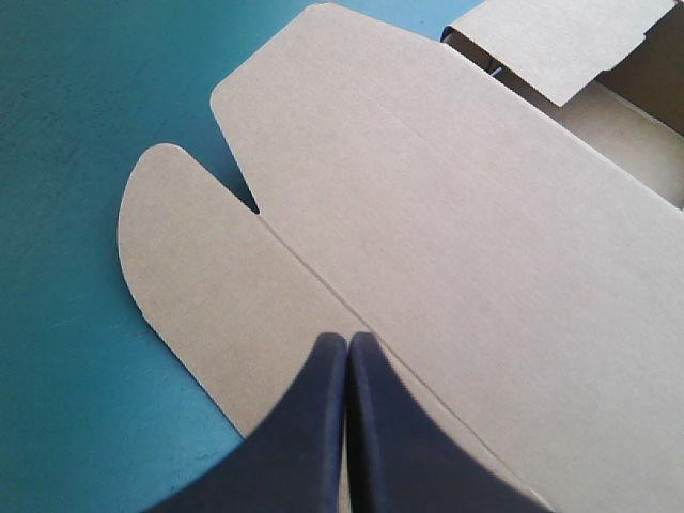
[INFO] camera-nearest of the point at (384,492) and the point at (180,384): point at (384,492)
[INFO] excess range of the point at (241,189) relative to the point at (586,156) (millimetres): 84
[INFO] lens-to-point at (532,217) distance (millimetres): 322
